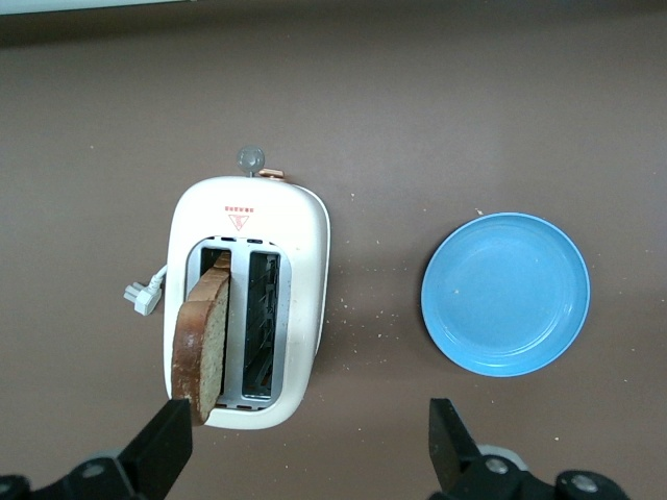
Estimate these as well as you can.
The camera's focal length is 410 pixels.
(1) How far is the blue plate at 505,289 from the end effector fingertips (centimeters)? Answer in a sentence.
Solution: It's 39 cm.
(2) Quick one: is the white toaster at 269,221 leftward of the tool tip?
Solution: yes
(3) How far above or below the gripper's pointing line does the white toaster at 269,221 sit in the in-hand camera (centimeters)? Answer in a sentence.
Solution: You need 7 cm up.
